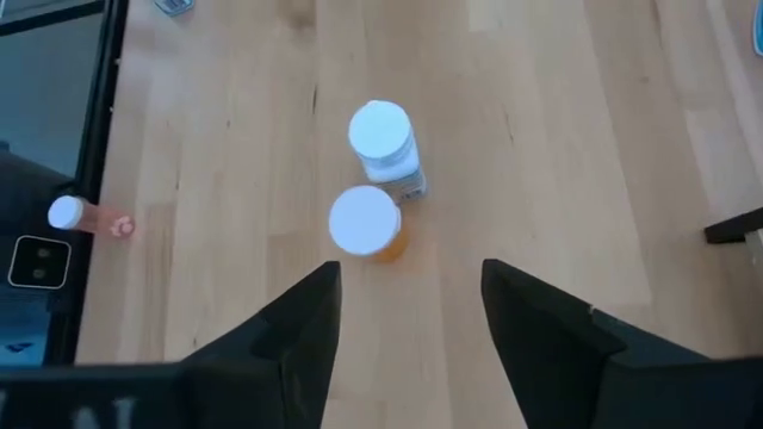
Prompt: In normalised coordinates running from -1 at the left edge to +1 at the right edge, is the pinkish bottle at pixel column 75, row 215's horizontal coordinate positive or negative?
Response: negative

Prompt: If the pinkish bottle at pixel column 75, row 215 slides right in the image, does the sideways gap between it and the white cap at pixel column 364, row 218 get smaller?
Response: yes

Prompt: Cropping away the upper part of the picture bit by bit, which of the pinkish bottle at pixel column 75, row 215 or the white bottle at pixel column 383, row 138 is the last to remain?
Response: the pinkish bottle

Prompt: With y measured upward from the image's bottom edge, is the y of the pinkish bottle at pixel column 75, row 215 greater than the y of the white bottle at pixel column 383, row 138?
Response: no

